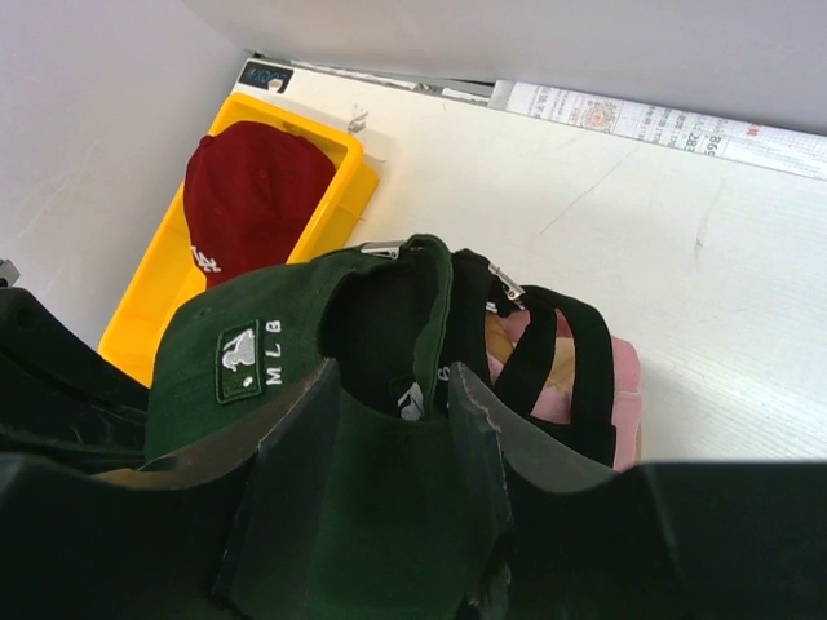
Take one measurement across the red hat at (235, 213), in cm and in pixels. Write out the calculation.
True size ≈ 17.2 cm
Edge pixels: (203, 271), (282, 132)
Size in the image = √((282 − 203)² + (271 − 132)²) = 160 px
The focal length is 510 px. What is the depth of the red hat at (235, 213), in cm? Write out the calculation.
Depth = focal length × true size / size in the image = 510 × 17.2 / 160 = 54.8 cm
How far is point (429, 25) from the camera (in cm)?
46.8
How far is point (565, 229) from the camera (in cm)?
42.3
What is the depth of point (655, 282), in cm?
37.8
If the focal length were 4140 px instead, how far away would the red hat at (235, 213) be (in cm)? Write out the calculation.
Depth = focal length × true size / size in the image = 4140 × 17.2 / 160 = 445.1 cm
